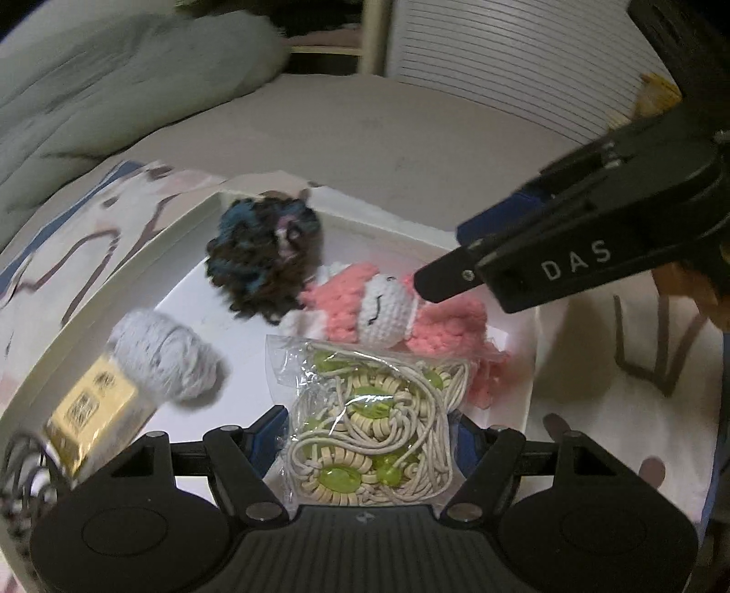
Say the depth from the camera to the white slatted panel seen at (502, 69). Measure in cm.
65
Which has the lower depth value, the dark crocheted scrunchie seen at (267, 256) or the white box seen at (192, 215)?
dark crocheted scrunchie
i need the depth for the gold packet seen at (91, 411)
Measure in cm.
15
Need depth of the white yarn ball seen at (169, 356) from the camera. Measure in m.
0.17
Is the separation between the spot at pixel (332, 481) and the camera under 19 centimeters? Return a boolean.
true
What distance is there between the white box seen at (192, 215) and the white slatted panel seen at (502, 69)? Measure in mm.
891
